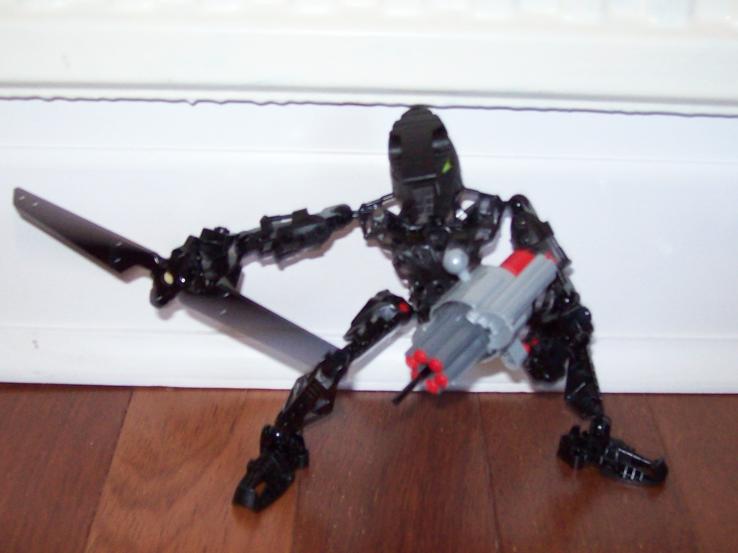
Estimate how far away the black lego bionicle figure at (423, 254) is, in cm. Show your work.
Endpoints: (17, 193), (664, 475)
True span ≈ 30.6 cm
Apparent span = sqrt((664 - 17)^2 + (475 - 193)^2) = 706 px
Focal length ≈ 1090 px
Depth = focal length * true span / apparent span = 1090 * 30.6 / 706 = 47.2 cm
